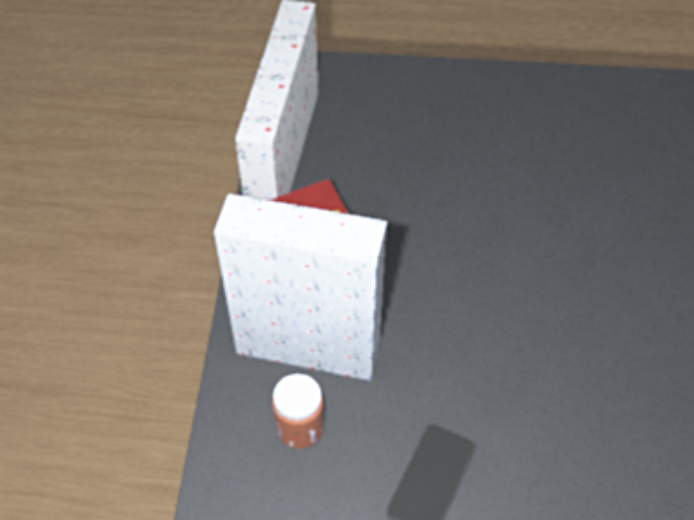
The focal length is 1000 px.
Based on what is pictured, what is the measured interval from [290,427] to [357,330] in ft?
0.502

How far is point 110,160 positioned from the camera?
243.1cm

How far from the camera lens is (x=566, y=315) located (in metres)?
1.471

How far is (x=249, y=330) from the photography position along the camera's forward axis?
1.369 m

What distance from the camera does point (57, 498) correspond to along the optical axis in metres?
1.938

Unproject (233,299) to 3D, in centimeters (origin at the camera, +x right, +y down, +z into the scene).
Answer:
(-14.9, 5.2, 131.0)

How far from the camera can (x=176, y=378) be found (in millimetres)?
2091

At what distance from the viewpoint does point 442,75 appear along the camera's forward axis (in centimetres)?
174.4

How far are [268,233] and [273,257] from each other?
1.34 inches

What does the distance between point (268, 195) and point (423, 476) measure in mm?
473

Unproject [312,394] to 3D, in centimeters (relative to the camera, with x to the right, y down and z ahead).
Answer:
(-4.5, 17.2, 128.4)

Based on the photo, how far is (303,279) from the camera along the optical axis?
4.044 feet

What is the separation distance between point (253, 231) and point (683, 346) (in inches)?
25.72

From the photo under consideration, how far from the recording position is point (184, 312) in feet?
7.164
